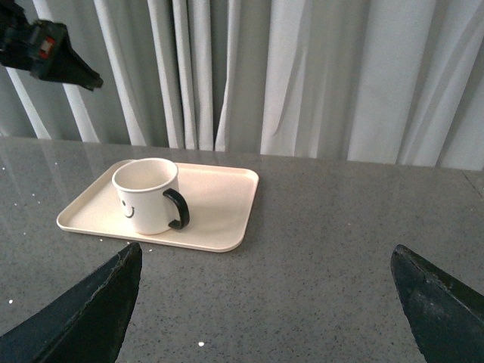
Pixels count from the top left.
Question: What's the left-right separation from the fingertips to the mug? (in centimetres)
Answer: left 13.4

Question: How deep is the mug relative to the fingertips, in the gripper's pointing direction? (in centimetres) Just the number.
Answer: 28.1

